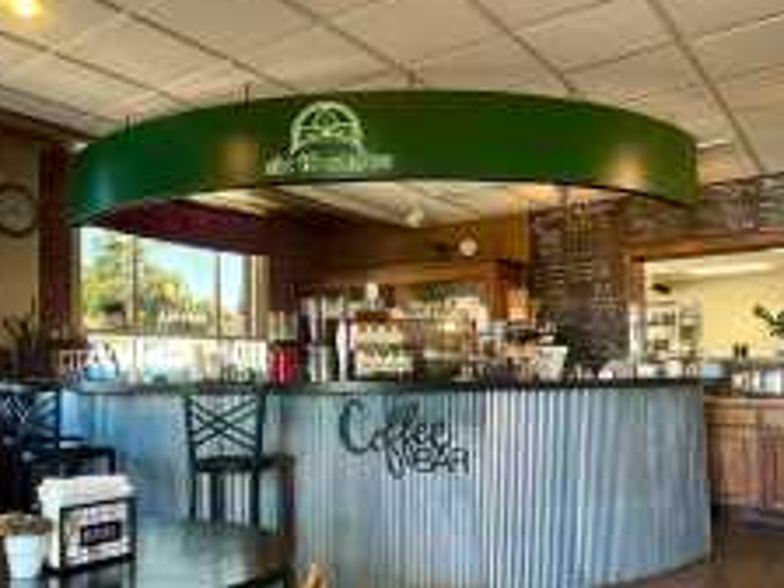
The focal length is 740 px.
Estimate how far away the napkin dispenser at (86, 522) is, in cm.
199.6
